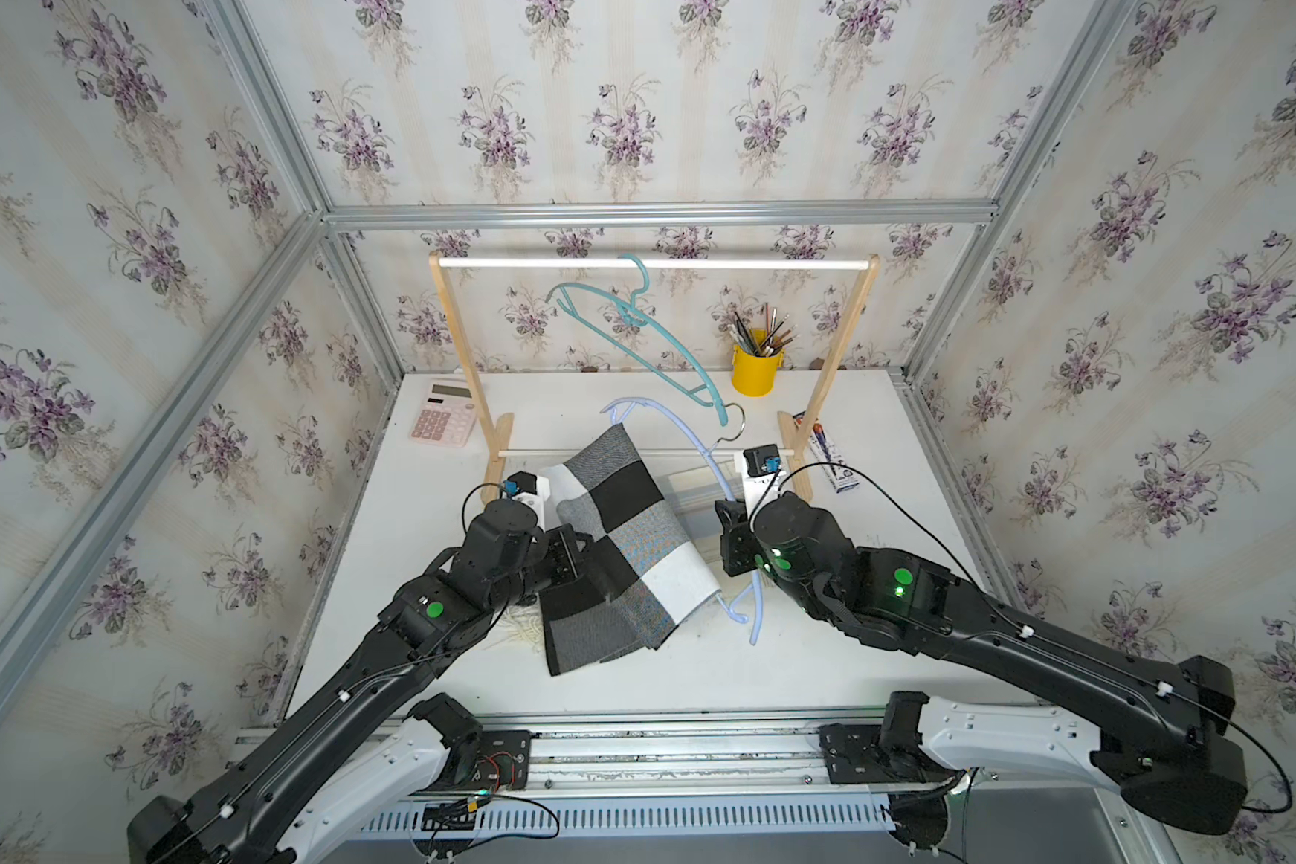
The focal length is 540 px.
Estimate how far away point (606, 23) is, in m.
0.783
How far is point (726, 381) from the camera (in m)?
1.227
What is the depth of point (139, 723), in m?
0.629
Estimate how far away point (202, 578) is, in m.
0.725
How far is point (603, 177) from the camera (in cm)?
95.4
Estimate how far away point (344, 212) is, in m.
0.959
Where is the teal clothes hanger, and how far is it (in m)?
(693, 394), 0.819 m
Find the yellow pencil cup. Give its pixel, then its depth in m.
(754, 375), 1.167 m
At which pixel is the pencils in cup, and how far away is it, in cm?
(775, 335), 114.1 cm
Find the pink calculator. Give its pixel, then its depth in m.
(445, 414), 1.129 m
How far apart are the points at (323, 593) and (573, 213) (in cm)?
80.7
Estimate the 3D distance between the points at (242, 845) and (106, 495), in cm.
39.8
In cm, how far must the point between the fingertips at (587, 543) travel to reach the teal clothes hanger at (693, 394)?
26.8
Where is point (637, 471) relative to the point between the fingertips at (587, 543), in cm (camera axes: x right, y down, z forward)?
6.9, -9.4, 4.6
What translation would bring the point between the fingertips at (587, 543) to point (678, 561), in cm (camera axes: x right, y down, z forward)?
12.3, 1.7, -2.9
